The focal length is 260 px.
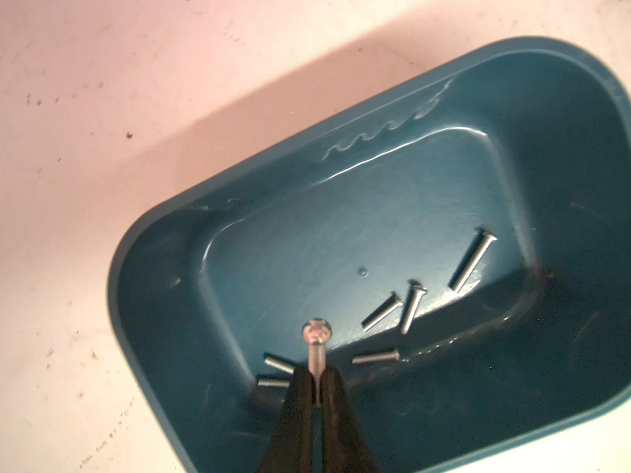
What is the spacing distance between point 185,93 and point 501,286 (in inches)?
9.64

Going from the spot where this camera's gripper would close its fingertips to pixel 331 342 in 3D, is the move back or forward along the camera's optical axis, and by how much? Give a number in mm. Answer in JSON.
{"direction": "forward", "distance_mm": 98}

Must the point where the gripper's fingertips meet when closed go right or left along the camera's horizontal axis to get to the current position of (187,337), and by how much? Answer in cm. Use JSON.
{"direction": "left", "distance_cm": 8.4}

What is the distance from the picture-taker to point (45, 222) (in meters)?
0.191

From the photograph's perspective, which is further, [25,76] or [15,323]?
[15,323]

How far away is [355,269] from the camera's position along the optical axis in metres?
0.185

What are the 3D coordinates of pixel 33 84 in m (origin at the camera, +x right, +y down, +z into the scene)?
(-0.191, -0.096, 0.177)

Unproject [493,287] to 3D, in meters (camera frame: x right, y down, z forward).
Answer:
(0.122, 0.033, 0.182)

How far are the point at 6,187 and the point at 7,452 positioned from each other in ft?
0.677

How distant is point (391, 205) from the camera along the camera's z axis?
177 millimetres

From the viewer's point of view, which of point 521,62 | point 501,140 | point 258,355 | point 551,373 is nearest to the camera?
point 521,62

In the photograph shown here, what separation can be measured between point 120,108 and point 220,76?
7.2cm

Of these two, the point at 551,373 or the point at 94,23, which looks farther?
the point at 94,23

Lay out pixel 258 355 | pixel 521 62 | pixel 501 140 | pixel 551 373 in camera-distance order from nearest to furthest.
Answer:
pixel 521 62 < pixel 551 373 < pixel 501 140 < pixel 258 355

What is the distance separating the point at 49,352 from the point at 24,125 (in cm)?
15.9

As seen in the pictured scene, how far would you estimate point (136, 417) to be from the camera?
212 mm

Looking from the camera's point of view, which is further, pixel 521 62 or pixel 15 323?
pixel 15 323

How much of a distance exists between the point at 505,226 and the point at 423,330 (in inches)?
3.37

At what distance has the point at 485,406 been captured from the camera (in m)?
0.150

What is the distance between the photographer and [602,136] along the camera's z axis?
0.390 ft

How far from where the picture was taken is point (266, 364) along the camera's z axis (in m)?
0.199

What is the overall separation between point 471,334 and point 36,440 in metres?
0.352

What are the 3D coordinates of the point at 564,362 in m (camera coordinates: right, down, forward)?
(0.135, 0.064, 0.144)

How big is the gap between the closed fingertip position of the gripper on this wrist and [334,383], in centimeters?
1.5

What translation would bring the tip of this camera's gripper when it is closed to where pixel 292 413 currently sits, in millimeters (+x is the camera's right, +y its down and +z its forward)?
(-6, -5, -25)

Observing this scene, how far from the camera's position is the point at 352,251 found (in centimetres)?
18.3

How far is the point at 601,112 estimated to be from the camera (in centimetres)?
11.5
